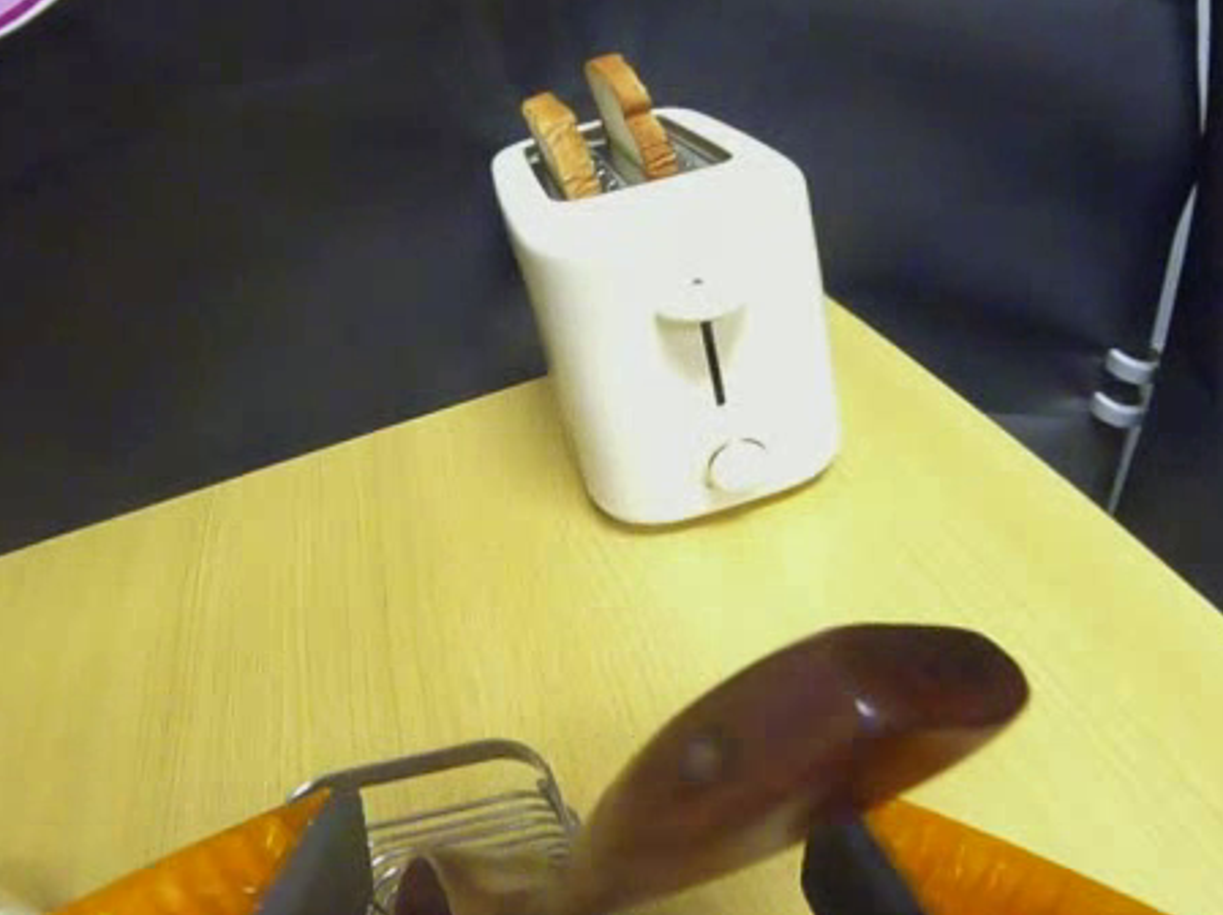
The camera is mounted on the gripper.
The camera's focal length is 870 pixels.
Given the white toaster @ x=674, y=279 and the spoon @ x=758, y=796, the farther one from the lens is the white toaster.
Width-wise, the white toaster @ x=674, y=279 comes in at 113 mm.
